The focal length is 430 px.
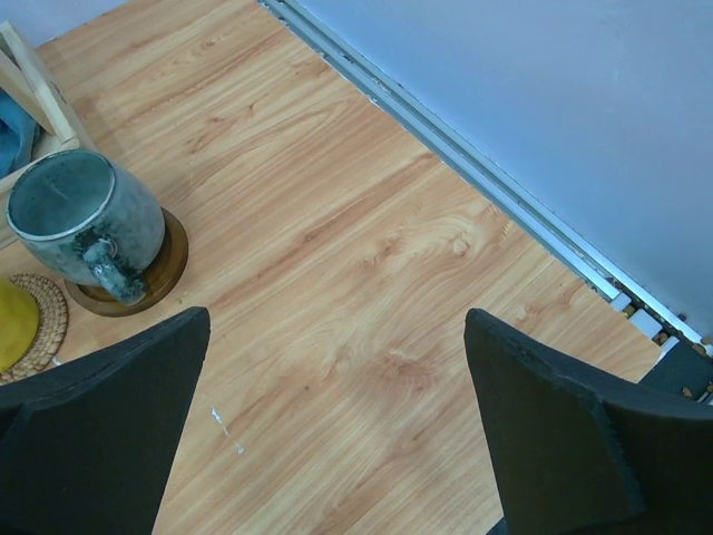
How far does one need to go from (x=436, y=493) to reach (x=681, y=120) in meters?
0.296

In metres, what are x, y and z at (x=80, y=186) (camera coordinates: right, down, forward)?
(-0.213, -0.061, 0.336)

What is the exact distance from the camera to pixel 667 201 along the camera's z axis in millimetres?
321

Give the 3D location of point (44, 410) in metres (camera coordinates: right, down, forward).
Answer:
(-0.051, 0.024, 0.071)

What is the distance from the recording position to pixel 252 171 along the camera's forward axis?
0.425 metres

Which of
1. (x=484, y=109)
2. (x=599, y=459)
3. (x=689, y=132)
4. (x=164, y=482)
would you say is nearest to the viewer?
(x=599, y=459)

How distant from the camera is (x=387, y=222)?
38.8cm

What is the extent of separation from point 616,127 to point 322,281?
0.839ft

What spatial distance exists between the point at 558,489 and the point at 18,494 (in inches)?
3.70

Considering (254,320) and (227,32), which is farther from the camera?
(227,32)

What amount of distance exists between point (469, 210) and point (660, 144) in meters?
0.145

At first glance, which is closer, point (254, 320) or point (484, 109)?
point (254, 320)

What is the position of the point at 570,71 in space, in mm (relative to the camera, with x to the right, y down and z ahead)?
(164, -145, 323)

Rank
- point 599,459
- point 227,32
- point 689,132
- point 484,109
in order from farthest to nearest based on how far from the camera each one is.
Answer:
point 227,32 → point 484,109 → point 689,132 → point 599,459

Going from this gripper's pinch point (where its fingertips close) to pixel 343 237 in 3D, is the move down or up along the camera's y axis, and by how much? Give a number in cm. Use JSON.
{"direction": "up", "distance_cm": 4.3}

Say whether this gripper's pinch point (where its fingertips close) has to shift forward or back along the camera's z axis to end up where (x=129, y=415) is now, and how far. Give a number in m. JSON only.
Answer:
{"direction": "back", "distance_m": 0.050}

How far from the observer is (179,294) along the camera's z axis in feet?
1.222

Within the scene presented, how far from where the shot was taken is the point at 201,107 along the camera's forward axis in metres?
0.468

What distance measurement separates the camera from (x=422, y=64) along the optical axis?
0.454 m

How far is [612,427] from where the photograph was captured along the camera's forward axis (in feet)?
0.220

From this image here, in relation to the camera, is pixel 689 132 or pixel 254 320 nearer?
pixel 689 132

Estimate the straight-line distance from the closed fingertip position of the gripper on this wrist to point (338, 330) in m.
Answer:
0.202

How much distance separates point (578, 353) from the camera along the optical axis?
1.066 ft

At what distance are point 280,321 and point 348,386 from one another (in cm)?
7.7

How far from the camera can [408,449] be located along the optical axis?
306 millimetres

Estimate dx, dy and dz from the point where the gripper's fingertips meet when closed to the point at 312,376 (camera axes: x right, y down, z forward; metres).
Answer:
(-0.025, 0.066, 0.185)

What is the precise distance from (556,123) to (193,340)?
0.347 metres
